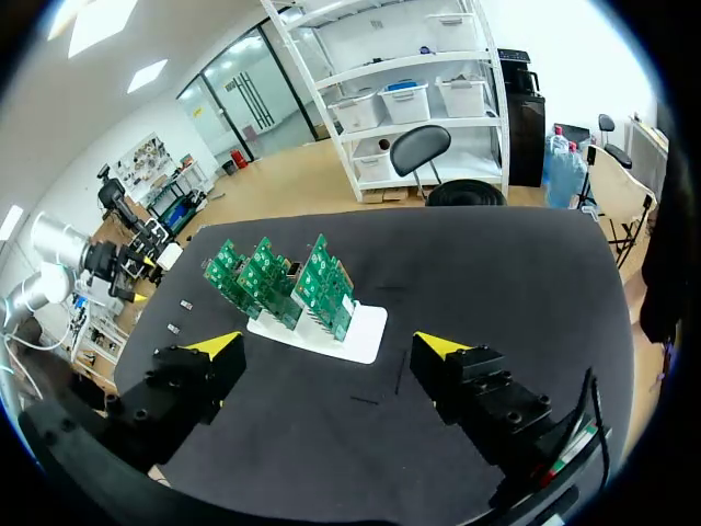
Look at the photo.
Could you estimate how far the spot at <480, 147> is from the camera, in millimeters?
1426 millimeters
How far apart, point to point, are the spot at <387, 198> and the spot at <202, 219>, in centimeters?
284.6 centimeters
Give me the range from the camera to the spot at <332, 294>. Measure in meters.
0.233 meters
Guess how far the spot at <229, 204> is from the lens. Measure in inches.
116.9 inches
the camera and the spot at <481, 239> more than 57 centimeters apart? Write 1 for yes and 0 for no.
0
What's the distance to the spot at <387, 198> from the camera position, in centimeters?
163.1 centimeters
